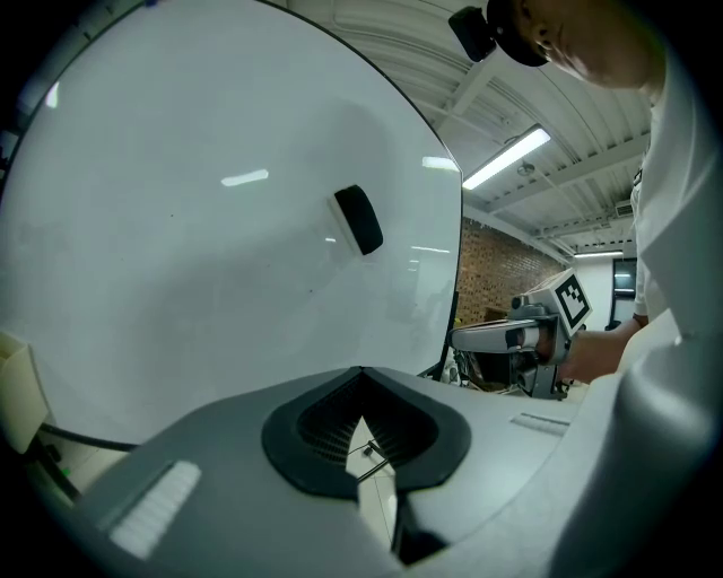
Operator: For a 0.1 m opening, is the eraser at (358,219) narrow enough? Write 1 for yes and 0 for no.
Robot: 1
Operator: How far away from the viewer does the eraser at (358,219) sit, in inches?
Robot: Roughly 10.5 in.
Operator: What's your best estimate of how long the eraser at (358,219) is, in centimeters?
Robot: Roughly 11.7 cm.
